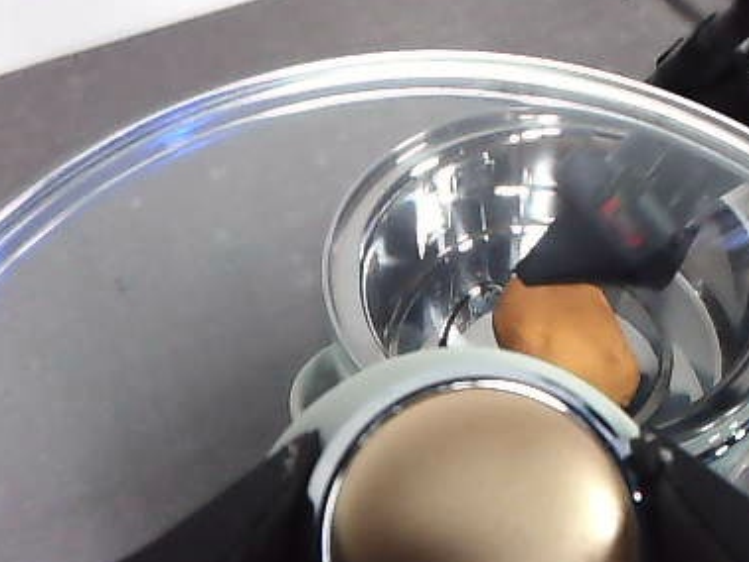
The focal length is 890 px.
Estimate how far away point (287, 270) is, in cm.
62.3
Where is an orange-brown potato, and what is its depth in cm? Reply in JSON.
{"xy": [566, 325], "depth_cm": 47.1}
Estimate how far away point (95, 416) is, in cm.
56.7
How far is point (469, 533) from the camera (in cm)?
10.1
